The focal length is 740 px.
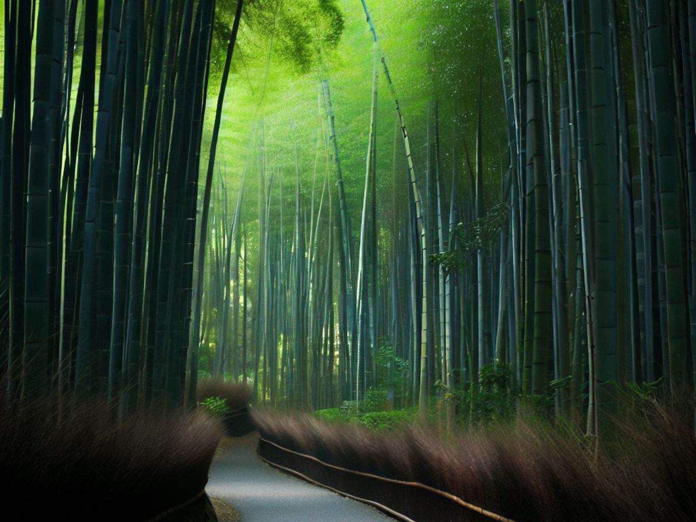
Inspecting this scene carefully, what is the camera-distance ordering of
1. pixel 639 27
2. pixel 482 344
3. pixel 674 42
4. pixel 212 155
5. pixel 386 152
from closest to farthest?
pixel 674 42 < pixel 639 27 < pixel 212 155 < pixel 482 344 < pixel 386 152

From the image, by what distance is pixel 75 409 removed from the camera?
2.23 metres

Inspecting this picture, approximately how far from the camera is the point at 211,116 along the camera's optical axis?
11.4 meters

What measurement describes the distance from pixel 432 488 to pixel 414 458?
0.92ft

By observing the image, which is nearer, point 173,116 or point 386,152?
point 173,116

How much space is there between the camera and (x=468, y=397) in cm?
459

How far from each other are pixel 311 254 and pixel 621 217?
6.84 m

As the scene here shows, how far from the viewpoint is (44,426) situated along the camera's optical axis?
73.9 inches

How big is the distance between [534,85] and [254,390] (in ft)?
31.2

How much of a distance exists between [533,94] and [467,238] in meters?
3.21

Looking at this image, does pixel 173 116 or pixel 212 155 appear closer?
pixel 173 116

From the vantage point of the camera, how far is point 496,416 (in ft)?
13.4

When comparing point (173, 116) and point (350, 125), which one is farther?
point (350, 125)

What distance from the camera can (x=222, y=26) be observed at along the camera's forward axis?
603 cm

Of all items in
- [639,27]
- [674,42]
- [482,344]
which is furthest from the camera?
[482,344]

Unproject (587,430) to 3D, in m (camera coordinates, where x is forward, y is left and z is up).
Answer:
(2.84, -0.92, -0.65)

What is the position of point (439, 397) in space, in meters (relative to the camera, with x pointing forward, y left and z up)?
(6.46, -0.80, -1.20)

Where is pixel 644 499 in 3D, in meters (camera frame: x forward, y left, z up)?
(1.80, -0.73, -0.58)

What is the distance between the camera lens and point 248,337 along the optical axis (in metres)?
23.3

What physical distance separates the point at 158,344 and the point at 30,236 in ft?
5.68

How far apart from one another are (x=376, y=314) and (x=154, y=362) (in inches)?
232

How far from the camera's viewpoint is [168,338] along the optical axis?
4312 mm

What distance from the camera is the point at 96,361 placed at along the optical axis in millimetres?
3070
